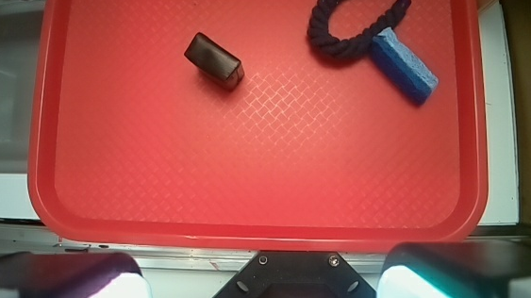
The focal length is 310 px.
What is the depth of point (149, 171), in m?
0.285
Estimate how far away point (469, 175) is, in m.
0.264
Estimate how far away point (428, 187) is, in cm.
27.1
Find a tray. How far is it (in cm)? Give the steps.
Location: (248, 223)
Opposite edges: (36, 91), (482, 91)
Apparent span = 482 - 36 = 446 px
True span ~ 41.0 cm
Distance = focal length * true span / apparent span = 310 * 41.0 / 446 = 28.5 cm
